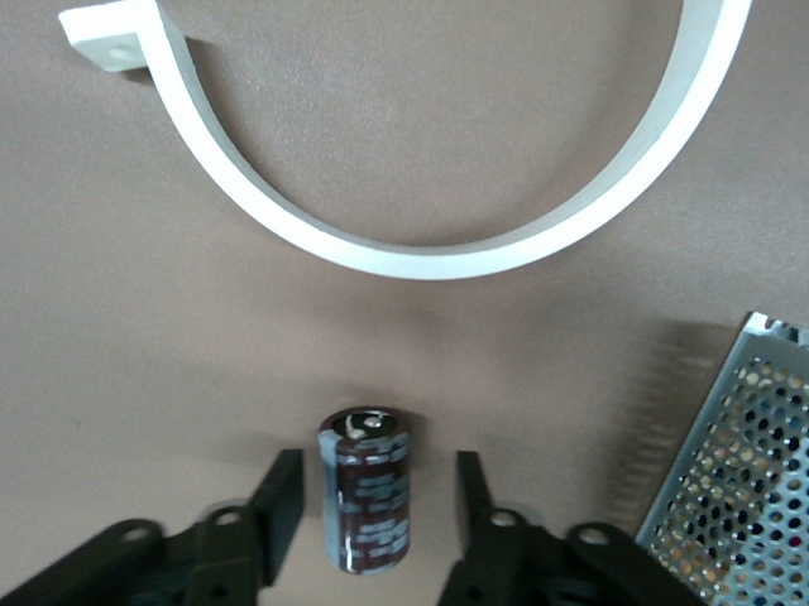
Q: Splitting the image down the middle, would the right piece hold less or more of the white curved bracket than the left piece?
[A] more
[B] less
A: B
Q: Turn the picture a quarter turn clockwise: would the capacitor be above or below the white curved bracket?
[A] below
[B] above
A: A
Q: Sliding a ruler held flat across the picture from its top edge downward, which of the white curved bracket or the capacitor does the ruler reach first?
[A] the capacitor
[B] the white curved bracket
A: B
Q: If the photo is rotated 90 degrees clockwise, which ends up farther left: the white curved bracket or the capacitor?
[A] the capacitor
[B] the white curved bracket
A: A
